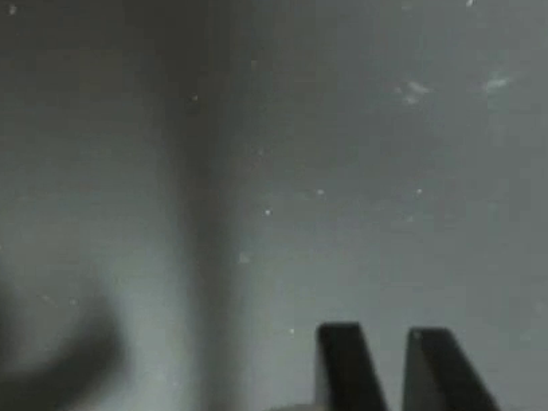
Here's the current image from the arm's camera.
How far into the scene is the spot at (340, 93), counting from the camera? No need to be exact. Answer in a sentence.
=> Its depth is about 28 cm.
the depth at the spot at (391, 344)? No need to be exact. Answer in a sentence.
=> It's roughly 30 cm from the lens.
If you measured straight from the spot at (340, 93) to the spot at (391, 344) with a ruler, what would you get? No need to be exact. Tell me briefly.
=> Best guess: 8 cm.
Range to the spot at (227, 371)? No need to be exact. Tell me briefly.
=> About 28 cm from the camera.
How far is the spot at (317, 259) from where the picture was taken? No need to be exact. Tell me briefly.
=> 29 cm, roughly.
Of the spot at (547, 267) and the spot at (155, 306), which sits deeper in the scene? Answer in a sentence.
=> The spot at (547, 267) lies farther out.
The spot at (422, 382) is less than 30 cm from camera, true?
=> yes
